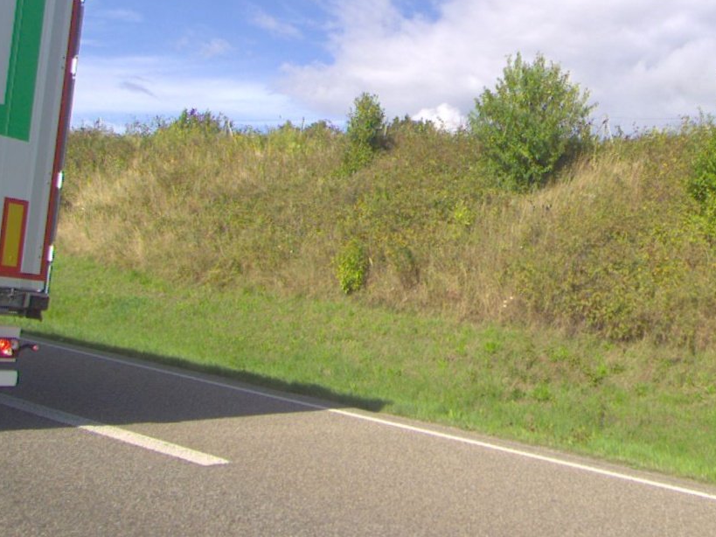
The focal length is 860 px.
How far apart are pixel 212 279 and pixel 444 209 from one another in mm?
6155

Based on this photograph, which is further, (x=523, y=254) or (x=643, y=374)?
(x=523, y=254)

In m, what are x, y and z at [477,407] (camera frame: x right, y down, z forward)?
(2.07, 2.30, 14.63)

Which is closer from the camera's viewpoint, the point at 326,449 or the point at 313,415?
the point at 326,449

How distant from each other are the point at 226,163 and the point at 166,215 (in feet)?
14.9

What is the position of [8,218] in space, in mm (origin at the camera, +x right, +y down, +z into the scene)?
(-2731, -372, 7388)

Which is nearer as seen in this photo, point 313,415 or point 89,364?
point 313,415

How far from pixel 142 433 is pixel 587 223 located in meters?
12.2

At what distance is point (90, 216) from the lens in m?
29.8

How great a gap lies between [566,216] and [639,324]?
17.4 ft

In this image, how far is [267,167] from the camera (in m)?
29.7

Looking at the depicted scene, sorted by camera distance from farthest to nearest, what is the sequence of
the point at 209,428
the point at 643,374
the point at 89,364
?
1. the point at 643,374
2. the point at 89,364
3. the point at 209,428

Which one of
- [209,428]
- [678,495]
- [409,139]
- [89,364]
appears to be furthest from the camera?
[409,139]

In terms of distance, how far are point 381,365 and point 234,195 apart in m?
11.1

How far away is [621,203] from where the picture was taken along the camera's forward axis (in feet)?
59.2

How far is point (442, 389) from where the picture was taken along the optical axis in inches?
607

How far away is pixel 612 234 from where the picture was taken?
17.5 m

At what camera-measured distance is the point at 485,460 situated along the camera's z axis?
28.6 feet

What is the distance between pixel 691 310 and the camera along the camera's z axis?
1488 centimetres

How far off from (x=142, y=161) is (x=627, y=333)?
2344 centimetres

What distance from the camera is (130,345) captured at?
17.1 meters

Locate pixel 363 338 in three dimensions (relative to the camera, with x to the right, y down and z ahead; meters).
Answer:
(0.14, 1.42, 18.17)

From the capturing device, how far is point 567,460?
9.33 metres
